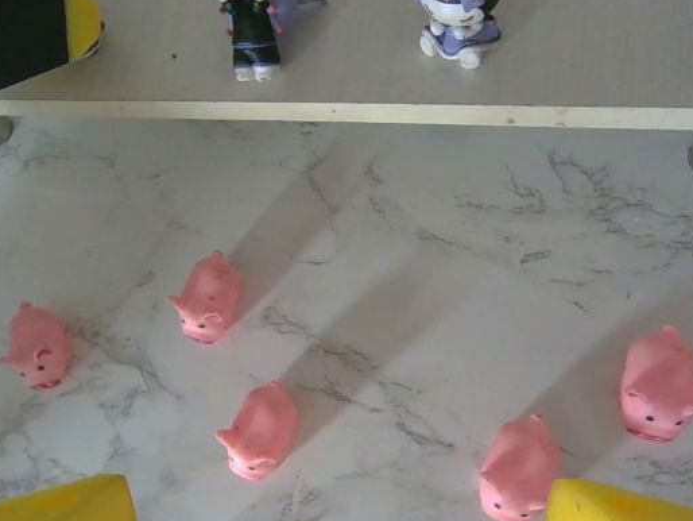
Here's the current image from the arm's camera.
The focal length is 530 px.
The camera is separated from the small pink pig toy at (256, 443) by 0.254 m.
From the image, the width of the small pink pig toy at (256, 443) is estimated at 0.044 m.
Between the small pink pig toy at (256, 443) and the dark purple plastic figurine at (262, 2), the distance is 0.205 m.
